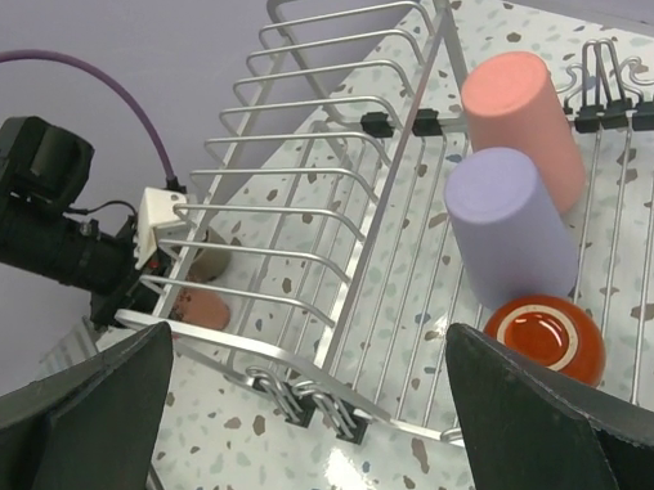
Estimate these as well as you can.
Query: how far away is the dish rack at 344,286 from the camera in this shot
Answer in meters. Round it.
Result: 0.31 m.
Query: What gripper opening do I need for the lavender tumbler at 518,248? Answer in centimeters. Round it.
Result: 7 cm.
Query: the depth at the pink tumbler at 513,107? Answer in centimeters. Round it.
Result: 35 cm.
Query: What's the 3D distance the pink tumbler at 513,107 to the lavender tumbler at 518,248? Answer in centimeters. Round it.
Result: 10 cm.
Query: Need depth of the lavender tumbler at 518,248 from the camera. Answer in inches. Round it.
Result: 13 in.
